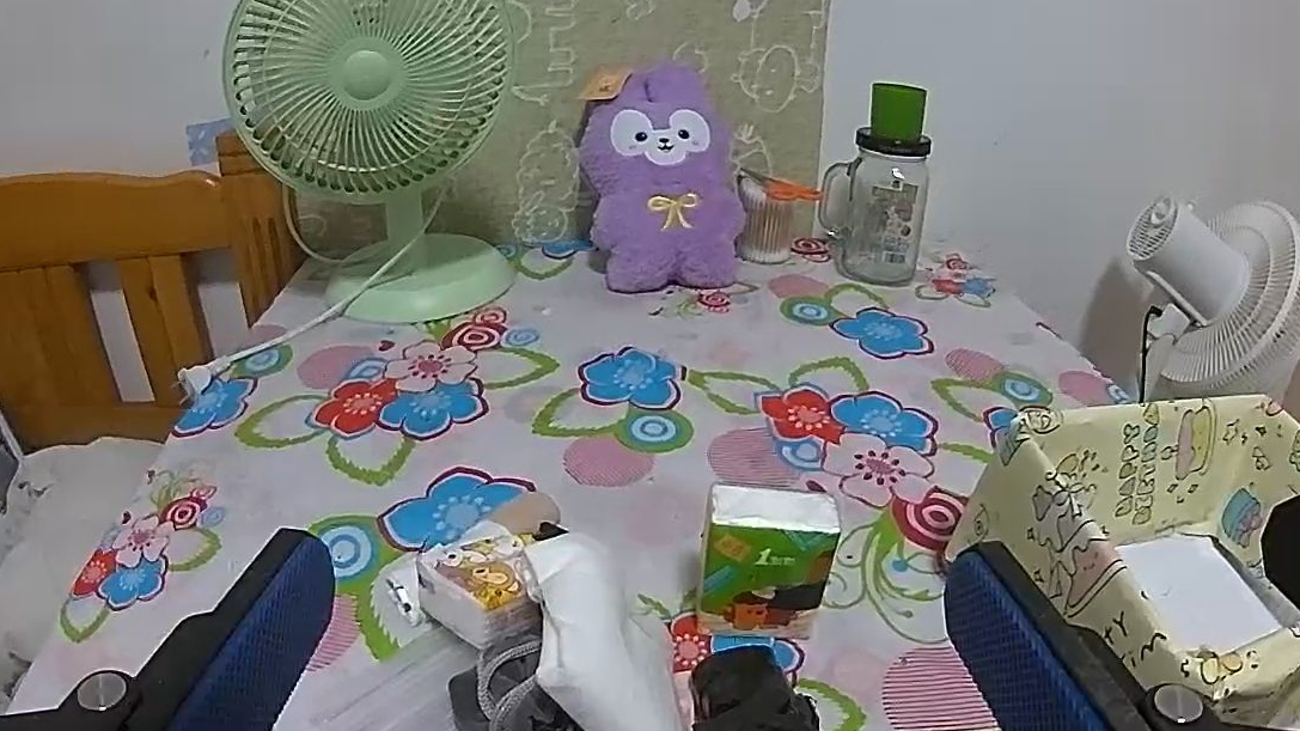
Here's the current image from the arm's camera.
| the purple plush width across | 12.7 centimeters |
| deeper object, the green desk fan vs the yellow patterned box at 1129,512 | the green desk fan |
